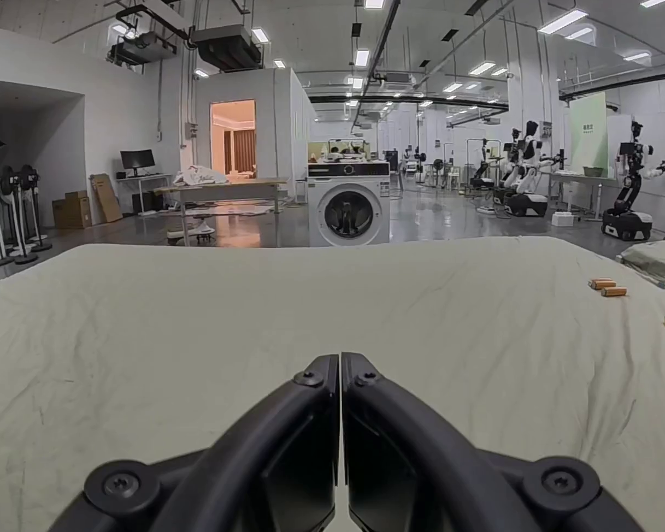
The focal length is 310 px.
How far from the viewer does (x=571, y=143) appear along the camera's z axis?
164.44 inches

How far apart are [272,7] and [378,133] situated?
4.559 m

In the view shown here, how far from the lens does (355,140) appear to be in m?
7.463

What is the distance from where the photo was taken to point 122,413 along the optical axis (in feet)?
1.049

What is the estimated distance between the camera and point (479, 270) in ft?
2.476

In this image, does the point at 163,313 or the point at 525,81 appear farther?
the point at 525,81

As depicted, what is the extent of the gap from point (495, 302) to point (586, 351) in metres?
0.225

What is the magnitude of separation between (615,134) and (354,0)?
6.824 m

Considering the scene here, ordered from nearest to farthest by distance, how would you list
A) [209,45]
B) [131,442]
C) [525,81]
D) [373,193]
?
1. [131,442]
2. [373,193]
3. [209,45]
4. [525,81]

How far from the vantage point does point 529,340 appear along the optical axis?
1.458 ft

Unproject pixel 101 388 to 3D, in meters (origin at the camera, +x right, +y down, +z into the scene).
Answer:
(-0.332, 0.189, 0.351)

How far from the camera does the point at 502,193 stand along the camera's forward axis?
485.5cm

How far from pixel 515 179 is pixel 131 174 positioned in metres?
7.226

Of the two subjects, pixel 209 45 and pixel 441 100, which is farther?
pixel 441 100

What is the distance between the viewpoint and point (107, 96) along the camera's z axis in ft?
13.717

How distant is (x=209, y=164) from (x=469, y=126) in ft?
22.244

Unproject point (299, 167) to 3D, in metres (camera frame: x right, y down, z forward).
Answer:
(-0.814, -2.340, 7.125)

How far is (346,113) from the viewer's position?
756.8 cm

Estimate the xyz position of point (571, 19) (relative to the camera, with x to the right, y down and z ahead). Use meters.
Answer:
(3.801, -3.750, 2.785)

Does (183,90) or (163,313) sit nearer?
(163,313)

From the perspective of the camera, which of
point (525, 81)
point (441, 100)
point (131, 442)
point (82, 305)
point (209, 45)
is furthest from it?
point (441, 100)

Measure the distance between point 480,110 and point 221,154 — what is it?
6.988 metres

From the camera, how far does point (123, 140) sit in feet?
15.898
